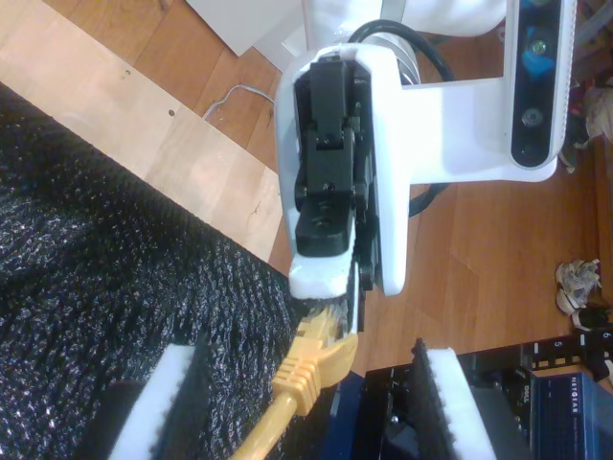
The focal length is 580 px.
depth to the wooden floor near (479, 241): 269 centimetres.
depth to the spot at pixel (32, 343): 42 centimetres.
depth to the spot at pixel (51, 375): 42 centimetres.
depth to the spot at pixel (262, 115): 203 centimetres.
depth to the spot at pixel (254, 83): 203 centimetres.
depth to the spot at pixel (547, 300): 298 centimetres.
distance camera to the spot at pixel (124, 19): 173 centimetres.
